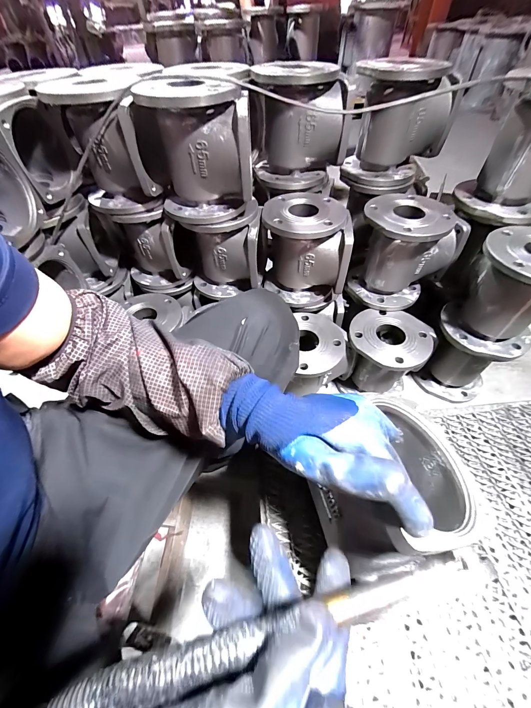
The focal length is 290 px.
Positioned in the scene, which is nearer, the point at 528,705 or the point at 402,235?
the point at 528,705

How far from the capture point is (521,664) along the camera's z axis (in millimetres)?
329

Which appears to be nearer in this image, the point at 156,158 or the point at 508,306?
the point at 508,306

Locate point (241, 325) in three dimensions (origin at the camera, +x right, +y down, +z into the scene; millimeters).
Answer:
(-28, -33, 332)

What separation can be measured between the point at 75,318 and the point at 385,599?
318 mm

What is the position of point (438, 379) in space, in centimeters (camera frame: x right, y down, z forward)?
(45.9, 6.7, 75.7)

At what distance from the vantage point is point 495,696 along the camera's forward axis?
314 millimetres

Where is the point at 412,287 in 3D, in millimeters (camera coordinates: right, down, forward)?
(364, -166, 709)

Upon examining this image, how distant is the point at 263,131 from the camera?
0.655 m

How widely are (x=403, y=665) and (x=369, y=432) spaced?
32.3 centimetres

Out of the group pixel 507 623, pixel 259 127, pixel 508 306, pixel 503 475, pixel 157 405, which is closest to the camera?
pixel 157 405

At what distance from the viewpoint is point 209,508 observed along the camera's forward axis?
61.2cm

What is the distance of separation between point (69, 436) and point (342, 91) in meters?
0.717

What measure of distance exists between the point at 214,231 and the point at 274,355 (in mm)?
364

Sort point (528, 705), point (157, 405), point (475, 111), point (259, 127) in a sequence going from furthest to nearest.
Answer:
1. point (475, 111)
2. point (259, 127)
3. point (528, 705)
4. point (157, 405)

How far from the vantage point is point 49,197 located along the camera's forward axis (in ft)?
1.852

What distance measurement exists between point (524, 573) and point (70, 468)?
582 mm

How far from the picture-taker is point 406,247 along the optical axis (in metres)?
0.587

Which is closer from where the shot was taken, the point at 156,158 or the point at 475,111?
the point at 156,158

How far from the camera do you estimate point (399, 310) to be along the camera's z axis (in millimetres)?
683

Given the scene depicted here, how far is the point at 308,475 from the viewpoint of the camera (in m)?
0.201

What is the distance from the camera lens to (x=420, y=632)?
0.348m

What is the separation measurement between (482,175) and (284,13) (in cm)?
124.0
